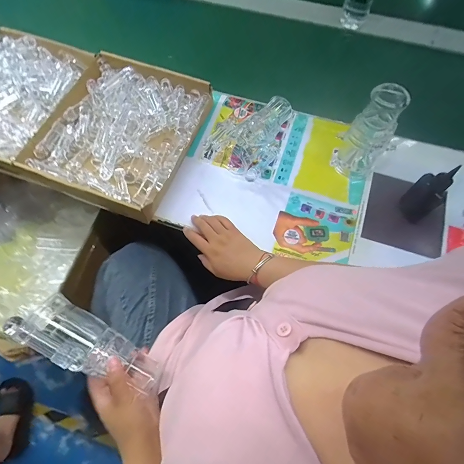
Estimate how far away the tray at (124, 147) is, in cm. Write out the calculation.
Edge pixels: (148, 64), (76, 198)
Real span ≈ 30.8 cm
Span in pixels = sqrt((148 - 76)^2 + (198 - 64)^2) = 152 px
Focal length ≈ 300 px
Depth = focal length * real span / span in pixels = 300 * 30.8 / 152 = 60.8 cm
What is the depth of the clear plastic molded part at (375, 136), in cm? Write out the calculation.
Edge pixels: (398, 84), (341, 174)
Real span ≈ 18.4 cm
Span in pixels = sqrt((398 - 341)^2 + (174 - 84)^2) = 107 px
Depth = focal length * real span / span in pixels = 300 * 18.4 / 107 = 51.6 cm
